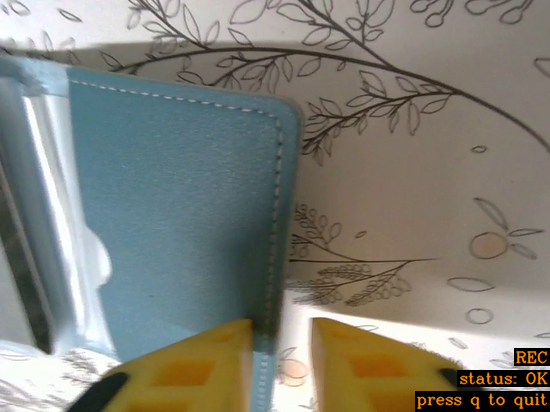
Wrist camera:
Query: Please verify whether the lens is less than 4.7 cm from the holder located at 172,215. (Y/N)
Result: N
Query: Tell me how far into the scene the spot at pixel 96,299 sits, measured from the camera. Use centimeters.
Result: 11.4
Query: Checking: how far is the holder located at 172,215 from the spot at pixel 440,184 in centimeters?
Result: 6.9
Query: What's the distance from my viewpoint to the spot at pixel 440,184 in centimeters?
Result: 8.0
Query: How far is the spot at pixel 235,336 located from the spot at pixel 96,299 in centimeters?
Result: 6.3
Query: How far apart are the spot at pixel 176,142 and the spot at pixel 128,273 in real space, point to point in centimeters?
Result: 4.7
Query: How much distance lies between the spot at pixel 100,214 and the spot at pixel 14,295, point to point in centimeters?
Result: 4.5
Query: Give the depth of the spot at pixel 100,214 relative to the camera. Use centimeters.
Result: 9.7
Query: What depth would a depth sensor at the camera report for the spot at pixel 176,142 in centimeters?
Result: 8.3
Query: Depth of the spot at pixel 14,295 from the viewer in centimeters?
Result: 10.9
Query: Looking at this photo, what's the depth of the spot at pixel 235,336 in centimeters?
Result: 7.8
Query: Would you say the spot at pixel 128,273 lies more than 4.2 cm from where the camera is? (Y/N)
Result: Y
